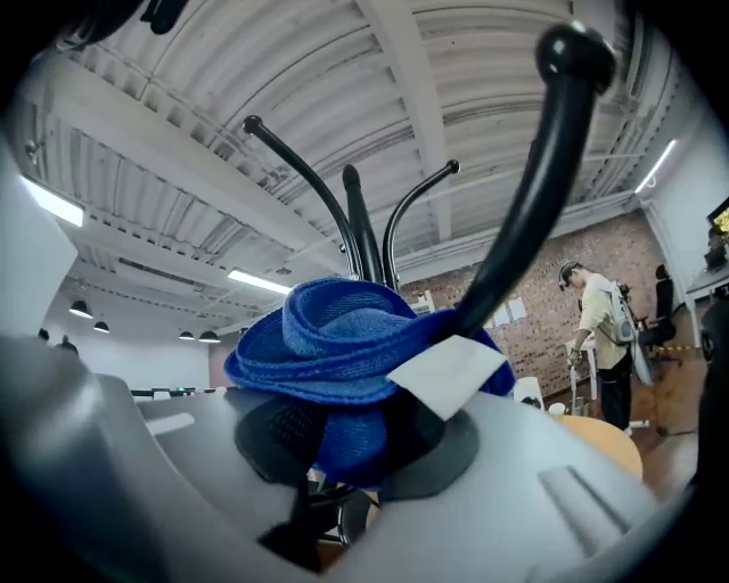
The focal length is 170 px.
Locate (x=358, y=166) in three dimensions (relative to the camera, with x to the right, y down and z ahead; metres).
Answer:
(-0.030, -1.076, 1.347)

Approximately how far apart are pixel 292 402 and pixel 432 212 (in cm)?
239.4

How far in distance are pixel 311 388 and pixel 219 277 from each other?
10.759 feet

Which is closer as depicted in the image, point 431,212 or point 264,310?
point 431,212

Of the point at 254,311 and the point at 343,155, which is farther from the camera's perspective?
the point at 254,311

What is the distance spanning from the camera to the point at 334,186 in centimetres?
151.0

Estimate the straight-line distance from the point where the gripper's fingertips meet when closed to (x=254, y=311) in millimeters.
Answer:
4654

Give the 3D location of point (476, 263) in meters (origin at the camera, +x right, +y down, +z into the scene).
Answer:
(1.732, -0.364, 2.301)

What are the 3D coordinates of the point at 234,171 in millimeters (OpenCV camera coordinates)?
(-1043, -954, 1055)

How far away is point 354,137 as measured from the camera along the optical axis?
1.081 m

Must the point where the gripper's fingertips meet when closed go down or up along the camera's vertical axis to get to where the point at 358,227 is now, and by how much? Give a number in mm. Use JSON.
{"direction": "up", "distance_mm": 131}

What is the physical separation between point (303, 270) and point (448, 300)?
242.9cm

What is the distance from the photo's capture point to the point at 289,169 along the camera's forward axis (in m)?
1.241

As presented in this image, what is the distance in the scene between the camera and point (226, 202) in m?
1.040

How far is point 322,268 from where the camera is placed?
3.004 metres

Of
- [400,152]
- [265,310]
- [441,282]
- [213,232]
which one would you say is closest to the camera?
[400,152]

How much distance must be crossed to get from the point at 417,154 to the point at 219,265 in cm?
309.3

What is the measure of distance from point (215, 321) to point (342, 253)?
4.149 metres

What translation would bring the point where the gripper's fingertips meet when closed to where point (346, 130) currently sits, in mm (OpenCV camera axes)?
(-103, -1232, 914)

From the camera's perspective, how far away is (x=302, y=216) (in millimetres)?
1813

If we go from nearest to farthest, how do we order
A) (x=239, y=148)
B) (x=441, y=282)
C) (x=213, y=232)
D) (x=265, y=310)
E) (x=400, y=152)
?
(x=239, y=148), (x=400, y=152), (x=213, y=232), (x=441, y=282), (x=265, y=310)

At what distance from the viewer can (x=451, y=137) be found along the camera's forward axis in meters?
1.084

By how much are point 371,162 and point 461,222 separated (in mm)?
1672

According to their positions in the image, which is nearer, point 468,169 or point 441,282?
point 468,169

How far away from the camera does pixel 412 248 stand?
282.9 centimetres

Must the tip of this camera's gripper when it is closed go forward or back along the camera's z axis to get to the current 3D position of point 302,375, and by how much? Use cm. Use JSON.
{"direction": "back", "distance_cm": 3.5}

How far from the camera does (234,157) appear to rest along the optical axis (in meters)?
0.988
